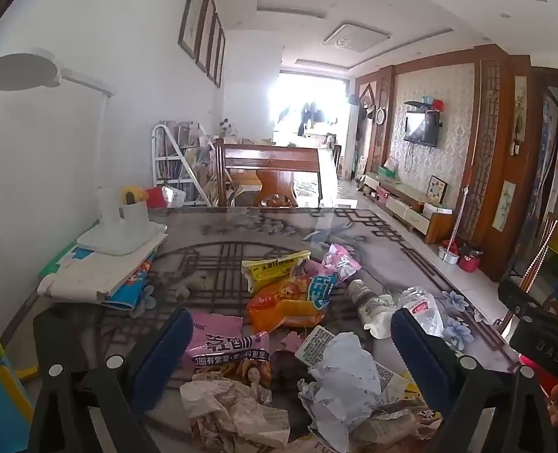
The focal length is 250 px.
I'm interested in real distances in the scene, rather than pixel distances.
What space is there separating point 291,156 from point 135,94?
2.261ft

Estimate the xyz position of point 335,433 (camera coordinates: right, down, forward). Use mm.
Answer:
(34, 133, 113)

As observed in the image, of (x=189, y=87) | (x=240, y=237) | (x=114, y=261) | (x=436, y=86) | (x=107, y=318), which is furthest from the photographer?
(x=436, y=86)

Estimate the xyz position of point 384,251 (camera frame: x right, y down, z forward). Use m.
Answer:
(0.247, 0.056, 0.540)

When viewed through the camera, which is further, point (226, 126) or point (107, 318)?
point (226, 126)

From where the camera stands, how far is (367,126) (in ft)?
14.193

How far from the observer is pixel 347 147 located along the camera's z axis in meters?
4.839

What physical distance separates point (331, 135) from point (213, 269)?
206.66 inches

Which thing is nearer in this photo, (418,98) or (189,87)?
(189,87)

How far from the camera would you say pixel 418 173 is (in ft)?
9.743

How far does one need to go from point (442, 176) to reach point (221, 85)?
120.82 inches

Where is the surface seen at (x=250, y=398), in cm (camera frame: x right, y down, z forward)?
(-2.1, 11.6, 13.7)

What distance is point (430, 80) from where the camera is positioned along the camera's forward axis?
2423 millimetres

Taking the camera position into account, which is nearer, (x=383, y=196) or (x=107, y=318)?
(x=107, y=318)

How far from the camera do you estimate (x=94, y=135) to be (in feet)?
1.797

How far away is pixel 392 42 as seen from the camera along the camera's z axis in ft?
7.786

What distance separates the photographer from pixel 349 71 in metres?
4.204

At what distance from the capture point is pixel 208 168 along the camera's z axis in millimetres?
1568

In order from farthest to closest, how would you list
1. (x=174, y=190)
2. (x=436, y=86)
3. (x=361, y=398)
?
(x=436, y=86) > (x=174, y=190) > (x=361, y=398)

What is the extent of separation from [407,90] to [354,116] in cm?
166.0

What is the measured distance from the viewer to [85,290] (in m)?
0.275

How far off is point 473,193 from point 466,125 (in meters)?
0.811

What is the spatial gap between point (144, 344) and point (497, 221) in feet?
8.637
